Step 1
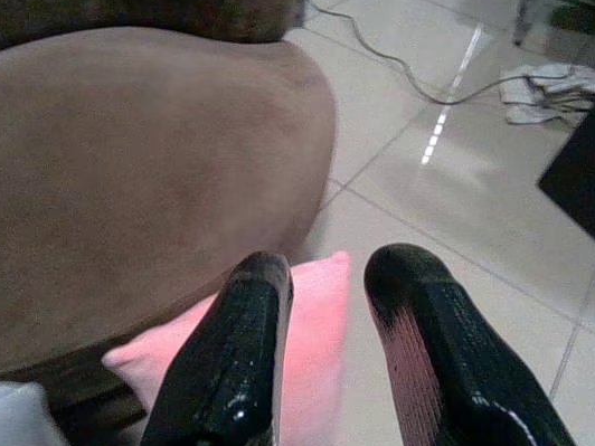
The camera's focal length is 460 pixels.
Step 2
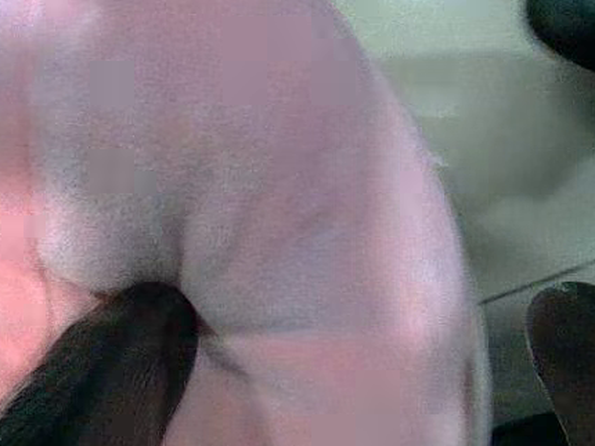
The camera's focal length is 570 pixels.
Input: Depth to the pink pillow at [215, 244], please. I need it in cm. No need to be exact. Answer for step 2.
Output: 9 cm.
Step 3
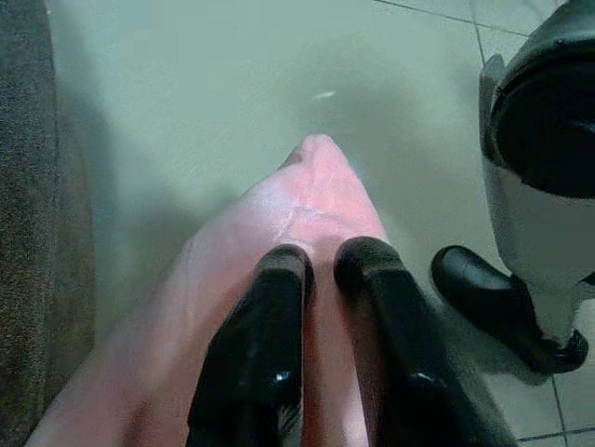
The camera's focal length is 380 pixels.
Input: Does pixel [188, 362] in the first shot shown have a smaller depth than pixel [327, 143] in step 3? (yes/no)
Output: Yes.
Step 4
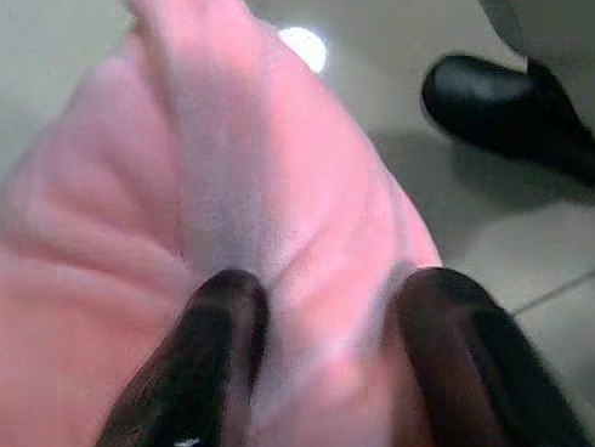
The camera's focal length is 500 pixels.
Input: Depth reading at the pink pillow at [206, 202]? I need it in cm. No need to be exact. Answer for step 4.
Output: 11 cm.
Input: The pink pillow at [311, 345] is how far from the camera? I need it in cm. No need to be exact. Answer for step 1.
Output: 51 cm.
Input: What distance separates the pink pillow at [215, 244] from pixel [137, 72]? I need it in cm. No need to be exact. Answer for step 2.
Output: 3 cm.
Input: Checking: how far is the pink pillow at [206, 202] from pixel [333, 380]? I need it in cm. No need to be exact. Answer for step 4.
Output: 5 cm.
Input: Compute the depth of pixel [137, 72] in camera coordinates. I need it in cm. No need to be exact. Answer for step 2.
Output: 9 cm.
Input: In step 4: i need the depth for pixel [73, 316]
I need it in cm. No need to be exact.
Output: 11 cm.
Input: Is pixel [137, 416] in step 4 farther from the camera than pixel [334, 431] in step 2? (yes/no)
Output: No.
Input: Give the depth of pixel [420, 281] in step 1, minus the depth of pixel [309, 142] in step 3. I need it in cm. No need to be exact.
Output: -8 cm.
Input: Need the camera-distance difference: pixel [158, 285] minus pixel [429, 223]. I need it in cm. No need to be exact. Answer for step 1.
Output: -59 cm.
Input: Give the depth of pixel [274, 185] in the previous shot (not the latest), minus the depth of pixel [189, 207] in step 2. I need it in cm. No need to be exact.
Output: 6 cm.
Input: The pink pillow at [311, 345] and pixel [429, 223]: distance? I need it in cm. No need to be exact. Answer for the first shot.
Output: 63 cm.
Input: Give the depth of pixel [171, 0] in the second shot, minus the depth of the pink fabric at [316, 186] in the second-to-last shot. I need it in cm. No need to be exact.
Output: -6 cm.
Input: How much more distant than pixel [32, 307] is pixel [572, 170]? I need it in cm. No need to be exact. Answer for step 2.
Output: 34 cm.
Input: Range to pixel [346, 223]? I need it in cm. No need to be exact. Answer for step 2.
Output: 9 cm.
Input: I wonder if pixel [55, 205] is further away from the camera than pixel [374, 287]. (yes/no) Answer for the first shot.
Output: Yes.
